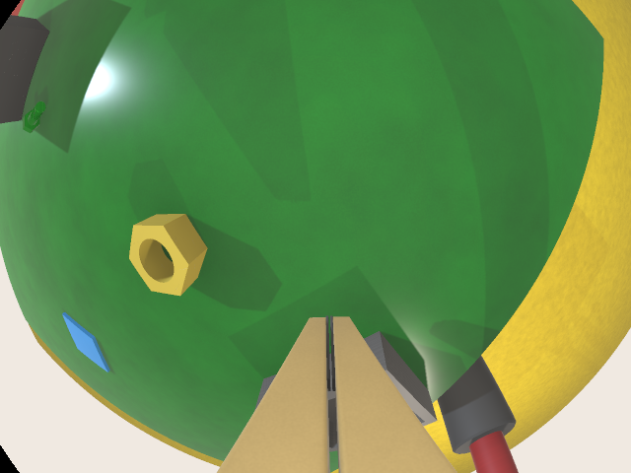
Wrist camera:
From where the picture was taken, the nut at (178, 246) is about 103 millimeters away.
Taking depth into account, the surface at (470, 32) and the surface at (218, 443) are 482 millimeters apart.
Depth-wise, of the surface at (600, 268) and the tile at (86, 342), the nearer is the tile at (86, 342).
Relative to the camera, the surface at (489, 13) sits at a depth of 64 millimeters.
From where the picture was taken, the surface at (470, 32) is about 71 millimeters away.
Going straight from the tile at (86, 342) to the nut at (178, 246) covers 265 millimeters.
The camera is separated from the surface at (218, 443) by 239 millimeters.
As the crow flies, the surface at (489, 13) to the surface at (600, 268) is 2055 millimeters.
